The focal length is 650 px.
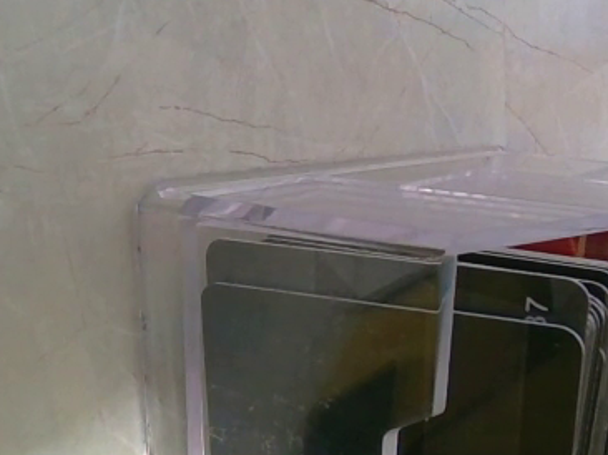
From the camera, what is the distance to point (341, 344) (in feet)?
0.29

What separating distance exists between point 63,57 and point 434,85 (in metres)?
0.08

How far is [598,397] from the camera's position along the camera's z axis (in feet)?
0.27

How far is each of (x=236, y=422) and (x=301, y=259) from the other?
3.0cm

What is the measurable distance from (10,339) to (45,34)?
0.04 metres

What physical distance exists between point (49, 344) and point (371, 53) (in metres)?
0.08

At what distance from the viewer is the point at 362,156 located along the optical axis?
0.425ft

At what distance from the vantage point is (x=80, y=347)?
0.10m

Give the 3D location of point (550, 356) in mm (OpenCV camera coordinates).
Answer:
(31, 16, 80)

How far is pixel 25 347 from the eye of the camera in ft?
0.30

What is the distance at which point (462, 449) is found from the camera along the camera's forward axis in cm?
8.6

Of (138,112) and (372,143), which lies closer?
(138,112)

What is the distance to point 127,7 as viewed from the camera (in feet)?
0.31

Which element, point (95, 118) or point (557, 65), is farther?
point (557, 65)

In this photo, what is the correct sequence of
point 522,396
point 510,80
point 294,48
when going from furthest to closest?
point 510,80, point 294,48, point 522,396

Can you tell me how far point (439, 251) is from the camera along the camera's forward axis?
0.09 metres

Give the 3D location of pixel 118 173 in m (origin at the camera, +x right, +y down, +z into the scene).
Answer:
(-0.027, -0.008, 0.097)

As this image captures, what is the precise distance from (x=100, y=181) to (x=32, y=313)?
0.02 meters

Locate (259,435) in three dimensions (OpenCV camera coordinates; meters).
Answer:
(-0.007, 0.032, 0.100)

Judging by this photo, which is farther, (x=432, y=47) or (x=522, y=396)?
(x=432, y=47)

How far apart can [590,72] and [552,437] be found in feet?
0.43

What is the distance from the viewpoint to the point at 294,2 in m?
0.11

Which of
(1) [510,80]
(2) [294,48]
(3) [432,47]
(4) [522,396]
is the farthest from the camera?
(1) [510,80]
